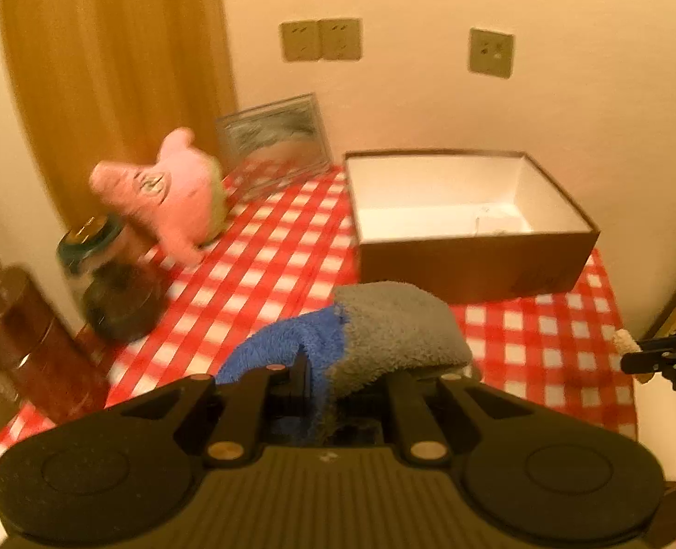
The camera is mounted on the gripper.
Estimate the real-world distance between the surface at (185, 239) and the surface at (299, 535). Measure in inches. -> 20.6 in
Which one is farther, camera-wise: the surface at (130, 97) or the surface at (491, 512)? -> the surface at (130, 97)
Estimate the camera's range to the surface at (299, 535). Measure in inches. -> 1.6 in
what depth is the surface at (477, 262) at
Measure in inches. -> 15.5 in
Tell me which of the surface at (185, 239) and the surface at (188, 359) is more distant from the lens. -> the surface at (185, 239)
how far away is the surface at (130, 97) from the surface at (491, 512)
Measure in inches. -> 24.4 in
